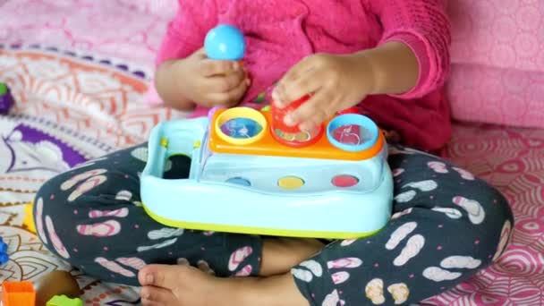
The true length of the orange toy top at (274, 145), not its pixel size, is 0.18 m.
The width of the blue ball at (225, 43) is 0.05 m.
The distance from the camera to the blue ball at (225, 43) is 1.27 m.
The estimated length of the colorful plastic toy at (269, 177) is 0.27 m.
